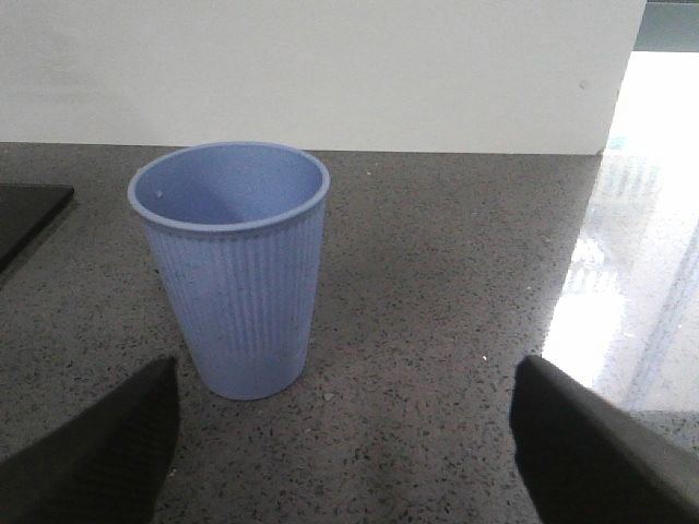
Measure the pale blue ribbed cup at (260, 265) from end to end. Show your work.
Actual span ≈ 12.0 cm
Edge pixels: (211, 144), (302, 368)
Span in pixels = √((302 - 211)² + (368 - 144)²) = 242 px
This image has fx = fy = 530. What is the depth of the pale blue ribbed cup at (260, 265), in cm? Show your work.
Distance from the camera = focal length × actual span / span in pixels = 530 × 12.0 / 242 = 26.3 cm
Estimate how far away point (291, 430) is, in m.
0.249
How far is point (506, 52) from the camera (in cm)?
46.4
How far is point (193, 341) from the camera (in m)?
0.245
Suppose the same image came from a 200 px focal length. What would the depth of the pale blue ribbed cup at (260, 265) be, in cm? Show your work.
Distance from the camera = focal length × actual span / span in pixels = 200 × 12.0 / 242 = 9.9 cm
